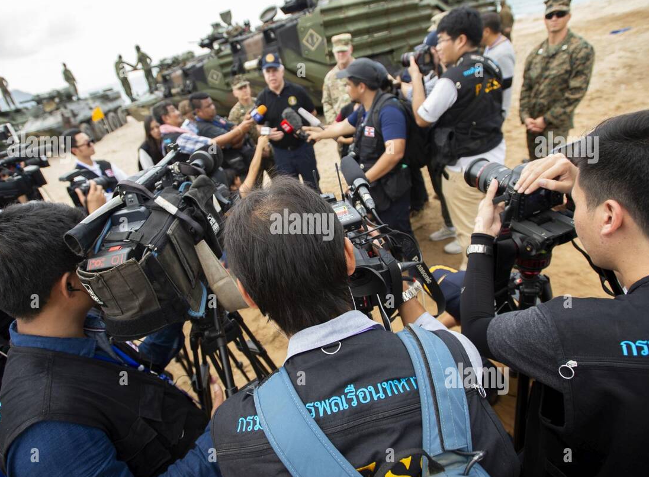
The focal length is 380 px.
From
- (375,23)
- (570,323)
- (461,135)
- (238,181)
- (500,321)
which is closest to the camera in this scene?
(570,323)

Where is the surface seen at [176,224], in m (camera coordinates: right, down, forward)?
(-0.56, -0.05, 1.43)

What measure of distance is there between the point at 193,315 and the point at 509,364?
1245 mm

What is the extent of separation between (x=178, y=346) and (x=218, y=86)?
432 inches

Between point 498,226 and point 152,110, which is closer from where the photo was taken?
point 498,226

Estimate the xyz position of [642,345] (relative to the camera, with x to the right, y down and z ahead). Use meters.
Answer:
(0.76, 0.26, 0.96)

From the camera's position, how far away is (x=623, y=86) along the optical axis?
27.8ft

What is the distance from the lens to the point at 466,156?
131 inches

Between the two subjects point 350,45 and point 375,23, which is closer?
point 350,45

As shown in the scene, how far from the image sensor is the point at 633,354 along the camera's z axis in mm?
964

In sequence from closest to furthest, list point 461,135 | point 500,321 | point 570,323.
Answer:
point 570,323 < point 500,321 < point 461,135

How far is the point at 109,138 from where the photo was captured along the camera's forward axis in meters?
18.2

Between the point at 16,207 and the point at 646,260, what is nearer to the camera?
the point at 646,260

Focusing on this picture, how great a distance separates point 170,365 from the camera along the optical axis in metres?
3.83

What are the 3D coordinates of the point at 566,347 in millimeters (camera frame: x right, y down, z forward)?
(626, 284, 1026)

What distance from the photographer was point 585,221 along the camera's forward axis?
1.22m

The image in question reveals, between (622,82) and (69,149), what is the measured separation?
10.6 meters

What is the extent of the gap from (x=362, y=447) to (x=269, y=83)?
476cm

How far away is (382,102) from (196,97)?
2673 mm

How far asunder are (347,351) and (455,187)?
2.90m

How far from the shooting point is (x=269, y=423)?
87cm

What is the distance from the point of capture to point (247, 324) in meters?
4.28

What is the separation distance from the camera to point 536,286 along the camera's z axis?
192cm
